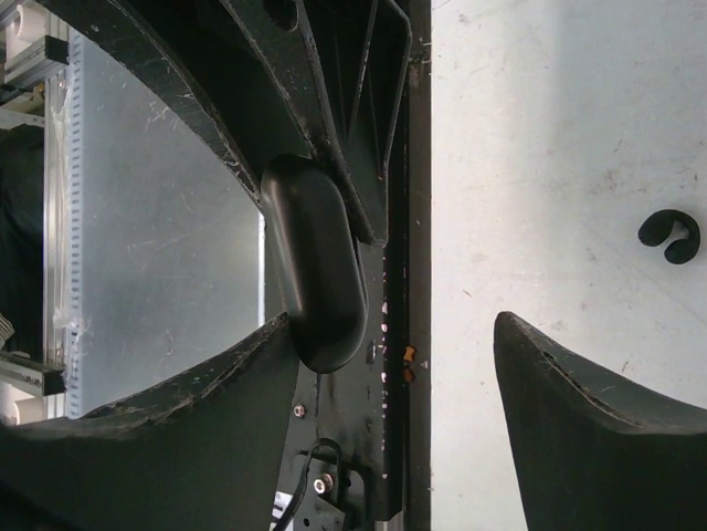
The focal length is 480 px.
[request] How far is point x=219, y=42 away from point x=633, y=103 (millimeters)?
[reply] I'd say 197 millimeters.
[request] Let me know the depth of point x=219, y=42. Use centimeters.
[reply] Depth: 15.3 centimeters.
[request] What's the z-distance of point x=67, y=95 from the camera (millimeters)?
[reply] The depth is 649 millimeters.
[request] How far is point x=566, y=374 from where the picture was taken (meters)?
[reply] Estimated at 0.090 meters.
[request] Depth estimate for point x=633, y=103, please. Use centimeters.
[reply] Close to 22.6 centimeters.
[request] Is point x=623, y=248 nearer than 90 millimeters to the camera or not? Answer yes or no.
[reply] no
